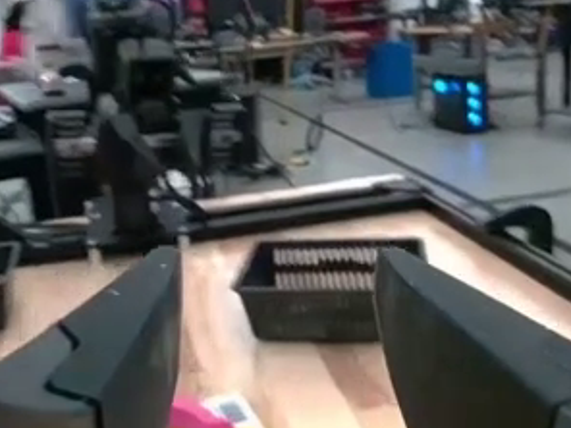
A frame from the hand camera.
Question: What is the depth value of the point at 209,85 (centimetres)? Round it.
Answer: 59

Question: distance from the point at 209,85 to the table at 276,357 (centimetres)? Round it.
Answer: 26

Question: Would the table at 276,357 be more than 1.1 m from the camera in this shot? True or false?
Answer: false

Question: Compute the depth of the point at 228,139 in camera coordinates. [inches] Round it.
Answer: 24

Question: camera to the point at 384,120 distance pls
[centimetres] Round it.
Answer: 579

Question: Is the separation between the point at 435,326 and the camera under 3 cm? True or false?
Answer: false

